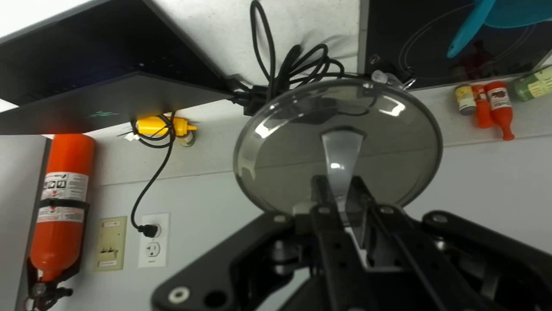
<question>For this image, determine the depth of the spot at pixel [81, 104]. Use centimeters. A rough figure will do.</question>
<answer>The depth is 41 cm.</answer>
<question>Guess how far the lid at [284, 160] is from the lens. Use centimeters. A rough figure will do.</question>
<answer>The depth is 18 cm.</answer>
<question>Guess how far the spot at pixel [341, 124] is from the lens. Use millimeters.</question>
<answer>Roughly 161 mm from the viewpoint.</answer>
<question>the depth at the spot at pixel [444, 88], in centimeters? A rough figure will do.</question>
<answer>The depth is 59 cm.</answer>
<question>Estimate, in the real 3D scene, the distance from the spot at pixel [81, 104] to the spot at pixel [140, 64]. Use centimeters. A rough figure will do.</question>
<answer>10 cm or so.</answer>
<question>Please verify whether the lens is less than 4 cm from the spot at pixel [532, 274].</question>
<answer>No</answer>
